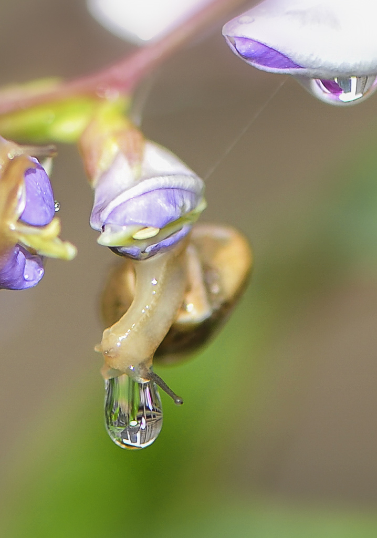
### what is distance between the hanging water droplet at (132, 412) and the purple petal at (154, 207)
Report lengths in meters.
0.013 m

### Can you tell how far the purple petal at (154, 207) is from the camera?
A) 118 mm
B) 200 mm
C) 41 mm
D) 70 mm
D)

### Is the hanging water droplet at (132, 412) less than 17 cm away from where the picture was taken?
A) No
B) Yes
B)

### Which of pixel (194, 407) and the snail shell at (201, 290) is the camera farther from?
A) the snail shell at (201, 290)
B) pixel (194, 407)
B)

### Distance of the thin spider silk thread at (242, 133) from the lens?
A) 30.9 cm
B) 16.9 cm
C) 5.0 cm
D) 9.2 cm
D)

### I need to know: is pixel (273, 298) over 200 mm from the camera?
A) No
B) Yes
A)

